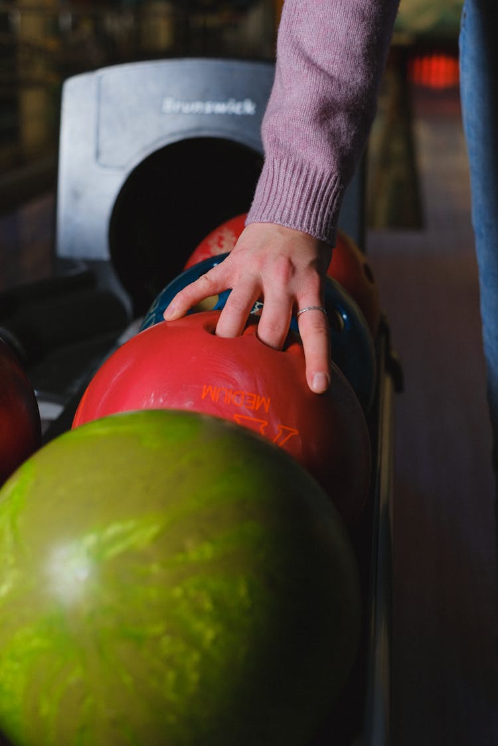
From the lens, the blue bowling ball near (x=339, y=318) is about 1174 millimetres away.
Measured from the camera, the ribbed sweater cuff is 971 millimetres away.
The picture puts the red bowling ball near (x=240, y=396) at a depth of 923 millimetres.
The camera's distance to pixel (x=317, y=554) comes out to 776 millimetres.
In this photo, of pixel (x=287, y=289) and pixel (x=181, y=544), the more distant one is pixel (x=287, y=289).
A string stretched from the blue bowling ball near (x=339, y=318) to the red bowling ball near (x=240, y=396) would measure 275 millimetres.
